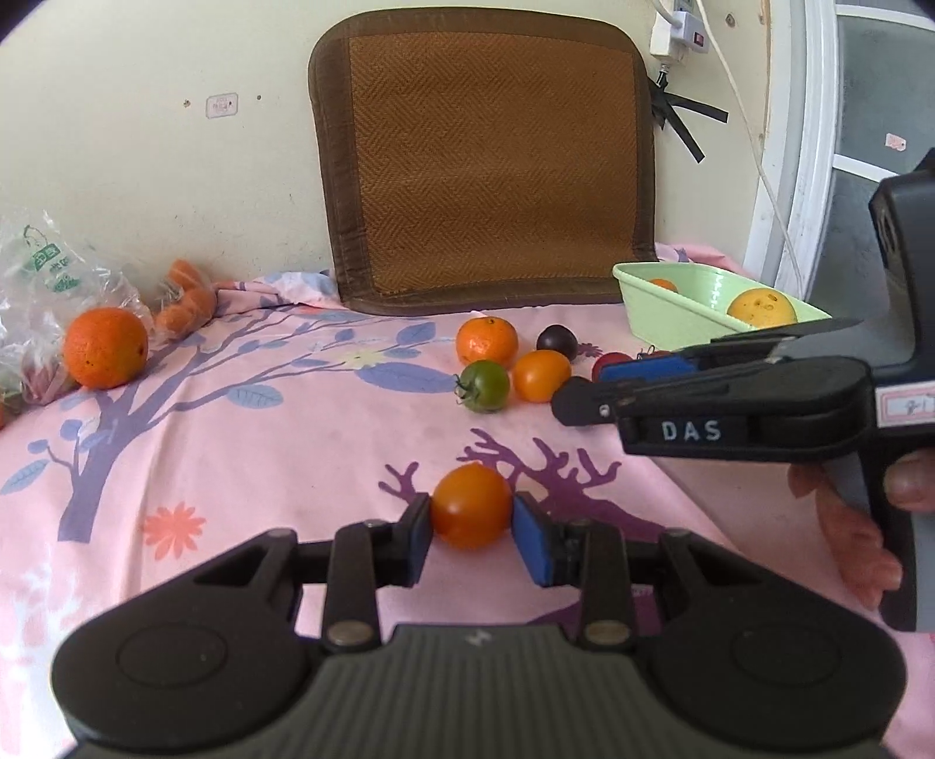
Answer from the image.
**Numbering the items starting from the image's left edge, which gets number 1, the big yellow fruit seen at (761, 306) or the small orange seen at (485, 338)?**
the small orange

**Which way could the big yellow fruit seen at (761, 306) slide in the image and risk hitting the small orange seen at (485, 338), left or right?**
left

